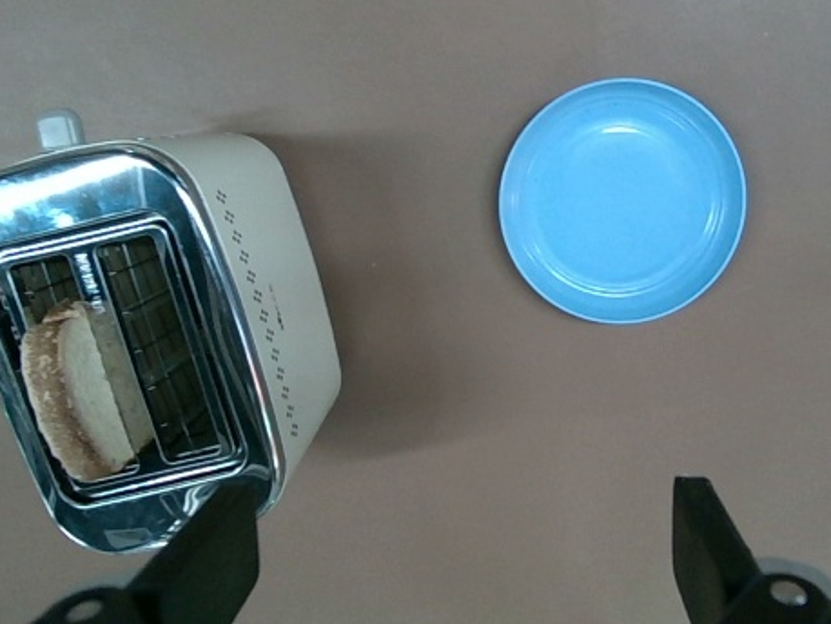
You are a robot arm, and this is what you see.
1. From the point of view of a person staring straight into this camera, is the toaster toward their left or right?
Right
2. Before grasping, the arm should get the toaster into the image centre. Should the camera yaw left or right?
Left
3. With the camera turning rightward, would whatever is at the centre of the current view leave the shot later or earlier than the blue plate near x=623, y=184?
Earlier
